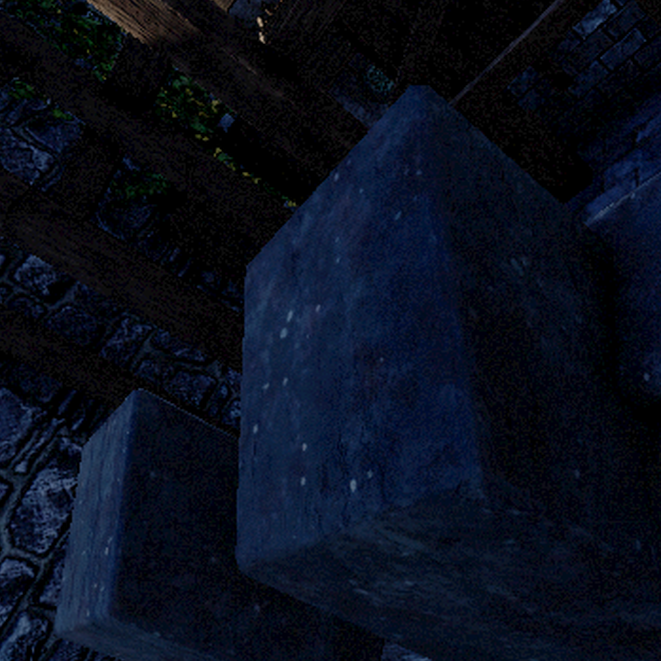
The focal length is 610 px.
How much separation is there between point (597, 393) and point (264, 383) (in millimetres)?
1298

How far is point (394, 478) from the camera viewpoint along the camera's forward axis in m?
1.63

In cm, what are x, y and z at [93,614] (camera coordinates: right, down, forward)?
(-132, 163, 392)

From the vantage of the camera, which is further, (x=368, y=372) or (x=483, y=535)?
(x=368, y=372)

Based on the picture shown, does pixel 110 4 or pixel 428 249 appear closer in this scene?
pixel 428 249

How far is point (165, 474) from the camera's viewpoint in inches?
162

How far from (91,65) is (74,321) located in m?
3.82

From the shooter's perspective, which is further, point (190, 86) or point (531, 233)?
point (190, 86)

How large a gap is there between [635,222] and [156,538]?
10.7 ft

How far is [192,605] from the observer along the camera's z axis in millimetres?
3875

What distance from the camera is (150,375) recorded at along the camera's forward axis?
7.94 metres

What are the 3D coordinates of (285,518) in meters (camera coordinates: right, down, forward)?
(-0.13, 0.62, 2.12)

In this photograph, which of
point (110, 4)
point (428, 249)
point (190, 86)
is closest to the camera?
point (428, 249)

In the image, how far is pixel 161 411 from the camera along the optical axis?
4.25 metres

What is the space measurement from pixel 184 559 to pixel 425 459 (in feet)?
9.37

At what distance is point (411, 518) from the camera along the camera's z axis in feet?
5.20

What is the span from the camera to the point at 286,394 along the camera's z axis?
2298 millimetres

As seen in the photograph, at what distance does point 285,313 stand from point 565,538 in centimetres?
138

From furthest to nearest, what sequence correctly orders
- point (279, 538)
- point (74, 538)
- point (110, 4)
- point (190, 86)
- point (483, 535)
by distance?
point (190, 86), point (74, 538), point (110, 4), point (279, 538), point (483, 535)

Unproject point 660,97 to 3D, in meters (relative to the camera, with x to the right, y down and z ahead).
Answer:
(2.71, -1.92, 4.50)

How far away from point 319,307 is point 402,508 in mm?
851

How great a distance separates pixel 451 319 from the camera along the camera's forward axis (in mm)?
1564

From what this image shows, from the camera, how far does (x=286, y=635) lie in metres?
4.06
